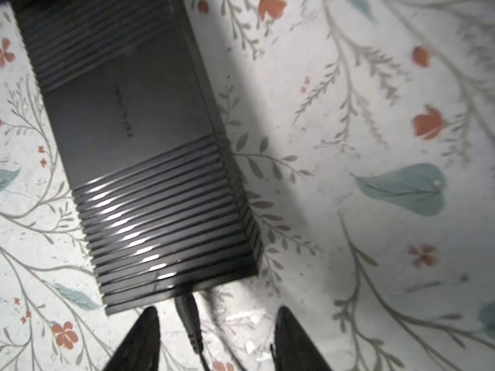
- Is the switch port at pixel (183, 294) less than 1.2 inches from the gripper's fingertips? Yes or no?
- yes
